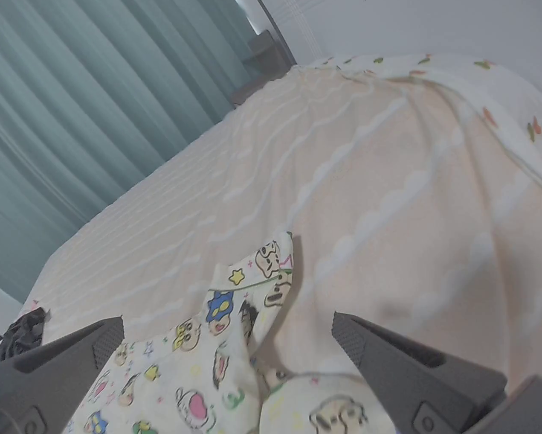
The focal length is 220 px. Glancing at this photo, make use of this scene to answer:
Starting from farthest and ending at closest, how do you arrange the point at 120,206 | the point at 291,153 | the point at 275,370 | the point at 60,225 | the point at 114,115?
the point at 60,225 > the point at 114,115 > the point at 120,206 > the point at 291,153 > the point at 275,370

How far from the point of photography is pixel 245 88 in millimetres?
1178

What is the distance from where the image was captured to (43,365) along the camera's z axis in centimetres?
3.1

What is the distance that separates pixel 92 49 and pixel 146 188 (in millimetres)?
932

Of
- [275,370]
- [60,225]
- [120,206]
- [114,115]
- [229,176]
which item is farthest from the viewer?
[60,225]

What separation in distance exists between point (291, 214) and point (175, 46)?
4.350 feet

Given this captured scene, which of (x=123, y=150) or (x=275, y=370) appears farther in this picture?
(x=123, y=150)

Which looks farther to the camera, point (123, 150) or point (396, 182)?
point (123, 150)

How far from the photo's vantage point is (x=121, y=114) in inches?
41.20

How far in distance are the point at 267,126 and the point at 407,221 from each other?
0.307 metres

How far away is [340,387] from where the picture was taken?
0.137 meters

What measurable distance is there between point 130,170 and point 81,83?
0.638 metres

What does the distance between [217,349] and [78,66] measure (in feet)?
5.030

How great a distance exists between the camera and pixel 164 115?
116.4 centimetres

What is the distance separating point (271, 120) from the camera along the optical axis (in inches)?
15.68

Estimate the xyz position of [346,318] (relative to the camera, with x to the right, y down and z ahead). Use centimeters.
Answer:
(3.2, 4.2, 8.8)

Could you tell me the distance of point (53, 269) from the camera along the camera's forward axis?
0.810 m

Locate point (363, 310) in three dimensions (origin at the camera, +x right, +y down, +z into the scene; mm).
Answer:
(75, 72, 165)

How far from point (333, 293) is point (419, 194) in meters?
0.109

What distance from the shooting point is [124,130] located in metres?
1.104

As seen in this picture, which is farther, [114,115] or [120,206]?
[114,115]

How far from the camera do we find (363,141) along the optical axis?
0.218 m

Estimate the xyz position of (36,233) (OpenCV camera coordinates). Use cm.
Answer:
(-182.5, 15.3, 112.6)
